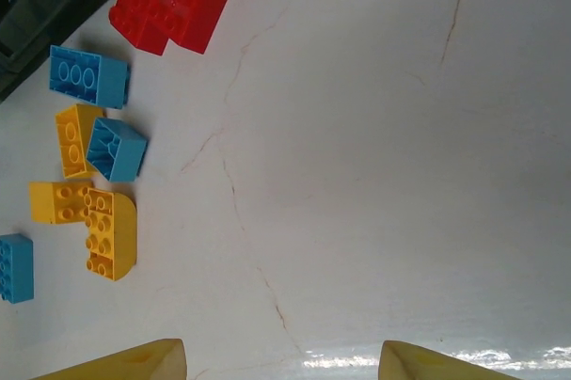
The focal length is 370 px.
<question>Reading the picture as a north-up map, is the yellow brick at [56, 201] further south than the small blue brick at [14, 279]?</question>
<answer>No.</answer>
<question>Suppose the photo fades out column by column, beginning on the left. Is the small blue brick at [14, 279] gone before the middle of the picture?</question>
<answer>Yes.</answer>
